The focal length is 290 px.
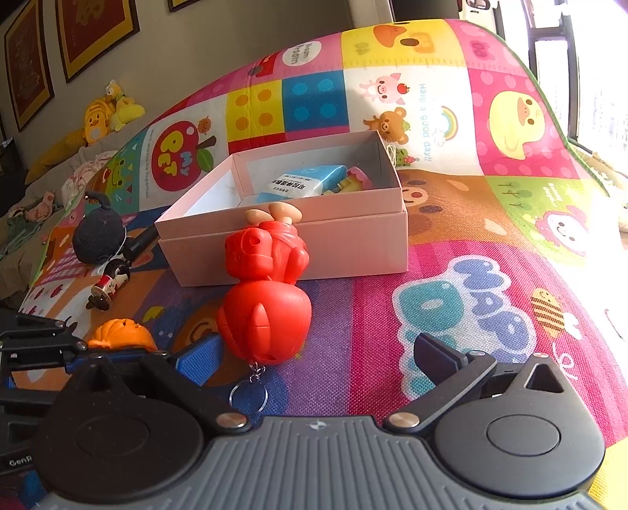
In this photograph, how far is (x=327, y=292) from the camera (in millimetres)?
215

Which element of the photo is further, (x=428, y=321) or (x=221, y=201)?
(x=221, y=201)

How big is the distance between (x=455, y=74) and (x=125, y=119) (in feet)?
4.587

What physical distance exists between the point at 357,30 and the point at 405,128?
233mm

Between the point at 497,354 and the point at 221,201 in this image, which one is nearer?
the point at 497,354

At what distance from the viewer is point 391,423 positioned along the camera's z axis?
5.6 centimetres

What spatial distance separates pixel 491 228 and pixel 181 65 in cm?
148.0

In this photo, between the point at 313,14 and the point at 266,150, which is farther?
the point at 313,14

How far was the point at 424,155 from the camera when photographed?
40.4 cm

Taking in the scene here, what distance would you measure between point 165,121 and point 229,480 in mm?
600

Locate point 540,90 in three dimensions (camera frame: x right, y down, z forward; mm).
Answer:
(384, -301, 324)

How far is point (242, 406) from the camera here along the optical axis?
0.492ft

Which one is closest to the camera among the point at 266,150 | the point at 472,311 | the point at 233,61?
the point at 472,311

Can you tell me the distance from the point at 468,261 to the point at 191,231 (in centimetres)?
21.8

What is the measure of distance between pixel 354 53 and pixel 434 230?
1.116 feet

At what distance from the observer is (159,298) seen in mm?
247

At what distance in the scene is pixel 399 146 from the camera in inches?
16.08

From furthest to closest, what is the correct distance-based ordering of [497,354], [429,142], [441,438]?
[429,142] → [497,354] → [441,438]

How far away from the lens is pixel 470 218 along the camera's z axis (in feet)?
0.866

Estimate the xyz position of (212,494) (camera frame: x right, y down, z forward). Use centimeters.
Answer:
(-1.7, 3.8, 3.5)

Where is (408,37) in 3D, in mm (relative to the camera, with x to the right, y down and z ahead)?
(151, -375, 359)

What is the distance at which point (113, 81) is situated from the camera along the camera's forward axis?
3.496 feet

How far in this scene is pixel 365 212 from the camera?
0.627 feet
